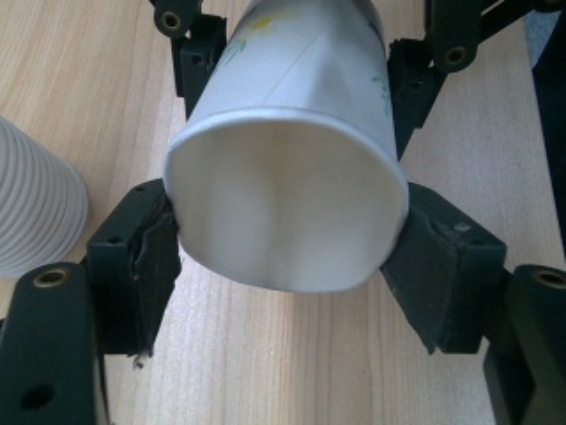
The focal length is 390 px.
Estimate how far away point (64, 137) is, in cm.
23.6
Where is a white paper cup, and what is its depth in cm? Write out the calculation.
Pixel: (283, 181)
Edge pixels: (172, 146), (393, 146)
Size in the image = 393 - 172 = 221 px
True size ≈ 4.6 cm
Distance from the camera = focal length × true size / size in the image = 390 × 4.6 / 221 = 8.1 cm
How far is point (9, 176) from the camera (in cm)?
16.0
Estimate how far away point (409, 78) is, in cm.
10.1
